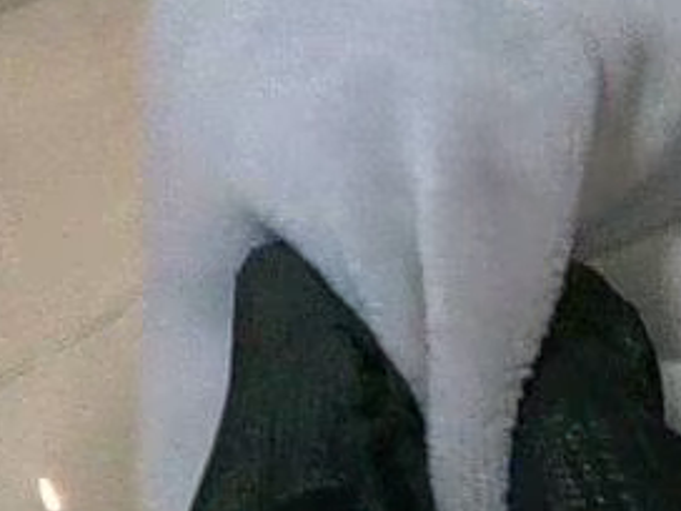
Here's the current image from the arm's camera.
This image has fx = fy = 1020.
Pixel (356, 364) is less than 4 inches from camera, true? Yes
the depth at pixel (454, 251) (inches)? 2.7
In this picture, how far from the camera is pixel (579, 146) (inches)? 3.2
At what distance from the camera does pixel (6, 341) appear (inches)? 31.9
